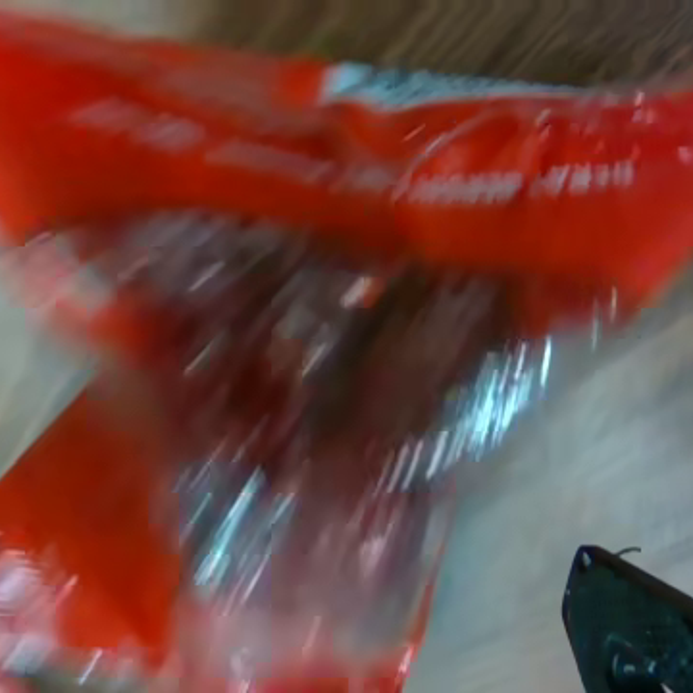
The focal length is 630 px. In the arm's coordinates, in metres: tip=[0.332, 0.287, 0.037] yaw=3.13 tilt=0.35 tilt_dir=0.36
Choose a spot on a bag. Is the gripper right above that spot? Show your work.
Bag: at (291, 347)
Going straight down, the gripper lands at: (327, 425)
Error right in the picture ≈ -0.008 m
Error up in the picture ≈ 0.017 m
Picture right, in the arm's axes = (cos(yaw), sin(yaw)) = (cos(3.13), sin(3.13)) = (-1.000, 0.012)
Picture up, in the arm's axes = (-sin(yaw), cos(yaw)) = (-0.012, -1.000)
Move = error right × picture right + error up × picture up = -0.008 × (-1.000, 0.012) + 0.017 × (-0.012, -1.000) = (0.008, -0.017) m
Goal = tip + move = (0.332, 0.287) + (0.008, -0.017) = (0.340, 0.270) m
Distance to move = √(0.008² + (-0.017)²) = 0.019 m
Lined up (within 0.02 m)? 0.019 < 0.02, so yes
